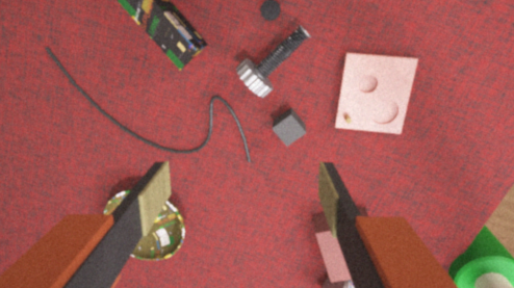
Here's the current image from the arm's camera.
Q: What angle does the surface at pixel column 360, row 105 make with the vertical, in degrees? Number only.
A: 90
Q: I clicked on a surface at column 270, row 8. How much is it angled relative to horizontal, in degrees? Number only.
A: 0
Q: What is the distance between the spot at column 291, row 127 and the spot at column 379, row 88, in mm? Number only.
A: 111
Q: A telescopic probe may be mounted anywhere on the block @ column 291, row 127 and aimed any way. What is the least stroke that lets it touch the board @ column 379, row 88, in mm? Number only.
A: 36
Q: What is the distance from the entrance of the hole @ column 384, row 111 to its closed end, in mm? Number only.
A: 4
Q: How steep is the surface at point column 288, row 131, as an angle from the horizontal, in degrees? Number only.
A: 0
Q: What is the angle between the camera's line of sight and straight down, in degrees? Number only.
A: 25
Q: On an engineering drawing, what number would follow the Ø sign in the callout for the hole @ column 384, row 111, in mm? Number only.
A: 33
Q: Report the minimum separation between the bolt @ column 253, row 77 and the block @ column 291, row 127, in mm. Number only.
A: 35
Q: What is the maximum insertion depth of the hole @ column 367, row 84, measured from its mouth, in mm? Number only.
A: 6
